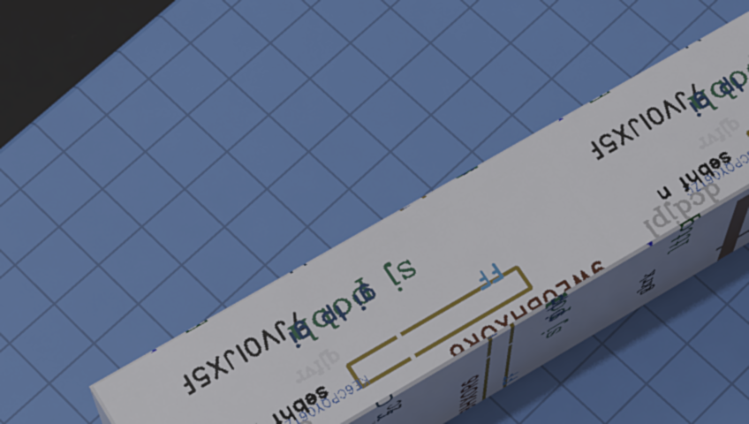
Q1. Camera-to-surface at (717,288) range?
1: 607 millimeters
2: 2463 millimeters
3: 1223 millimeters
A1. 1

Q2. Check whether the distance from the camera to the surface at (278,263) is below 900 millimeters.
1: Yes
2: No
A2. 1

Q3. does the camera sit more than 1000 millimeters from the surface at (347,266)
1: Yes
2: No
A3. 2

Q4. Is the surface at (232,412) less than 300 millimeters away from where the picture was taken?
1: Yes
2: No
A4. 2

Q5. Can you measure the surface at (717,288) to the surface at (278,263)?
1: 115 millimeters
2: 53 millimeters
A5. 1

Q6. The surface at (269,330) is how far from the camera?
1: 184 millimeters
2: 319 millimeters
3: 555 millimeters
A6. 3

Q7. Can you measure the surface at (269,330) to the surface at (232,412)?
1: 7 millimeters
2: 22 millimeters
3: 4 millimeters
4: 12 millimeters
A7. 2

